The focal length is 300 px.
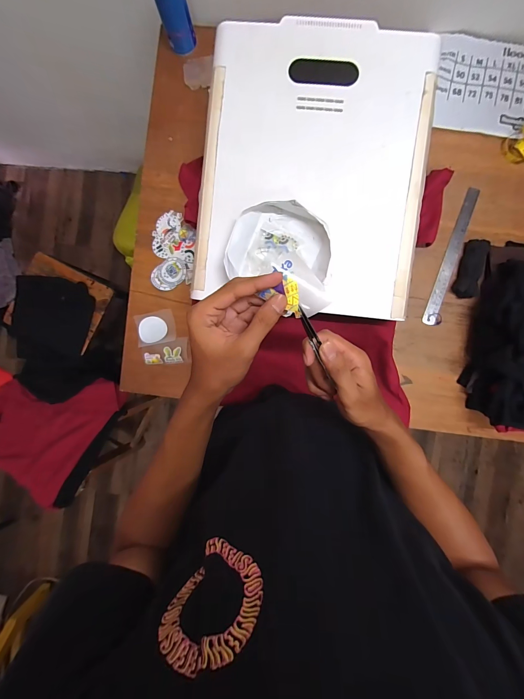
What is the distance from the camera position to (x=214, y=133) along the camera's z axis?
1.792 ft

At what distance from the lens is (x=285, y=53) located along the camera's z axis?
1.743ft

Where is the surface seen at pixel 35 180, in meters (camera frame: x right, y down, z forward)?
(-1.231, -0.917, 1.615)

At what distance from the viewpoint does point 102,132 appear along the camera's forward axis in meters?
1.530

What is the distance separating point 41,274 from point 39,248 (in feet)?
2.581

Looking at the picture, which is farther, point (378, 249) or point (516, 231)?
point (516, 231)

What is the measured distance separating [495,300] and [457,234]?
0.580 feet

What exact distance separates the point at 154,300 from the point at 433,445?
145.9cm

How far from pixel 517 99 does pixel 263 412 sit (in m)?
0.908

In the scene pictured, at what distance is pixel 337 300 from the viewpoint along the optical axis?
551 mm

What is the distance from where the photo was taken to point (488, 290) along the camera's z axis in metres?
0.652

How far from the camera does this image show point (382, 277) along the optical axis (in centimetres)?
54.2

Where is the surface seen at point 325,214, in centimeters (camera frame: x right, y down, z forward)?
(11.7, -25.0, 55.2)

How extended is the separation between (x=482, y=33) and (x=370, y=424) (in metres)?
0.997

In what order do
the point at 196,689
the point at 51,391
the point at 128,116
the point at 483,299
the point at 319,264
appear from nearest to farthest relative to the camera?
the point at 196,689
the point at 319,264
the point at 483,299
the point at 51,391
the point at 128,116

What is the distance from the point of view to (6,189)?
5.416 feet

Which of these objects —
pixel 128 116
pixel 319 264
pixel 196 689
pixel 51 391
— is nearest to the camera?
pixel 196 689

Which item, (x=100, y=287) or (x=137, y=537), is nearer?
(x=137, y=537)

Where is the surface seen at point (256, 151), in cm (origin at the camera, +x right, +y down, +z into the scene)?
(-0.9, -36.2, 54.5)

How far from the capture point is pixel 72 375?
1.035m

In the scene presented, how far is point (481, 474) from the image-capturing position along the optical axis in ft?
4.900

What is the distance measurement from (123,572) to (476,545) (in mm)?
393
